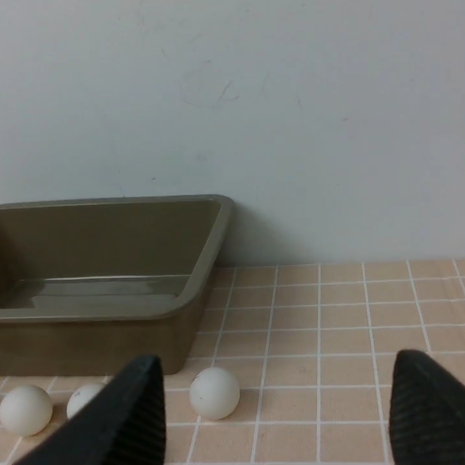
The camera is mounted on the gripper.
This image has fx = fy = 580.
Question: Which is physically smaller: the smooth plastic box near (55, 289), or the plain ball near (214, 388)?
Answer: the plain ball

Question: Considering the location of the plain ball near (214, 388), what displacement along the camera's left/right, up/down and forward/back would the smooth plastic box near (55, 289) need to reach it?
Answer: right by 198 mm, down by 58 mm, back by 225 mm

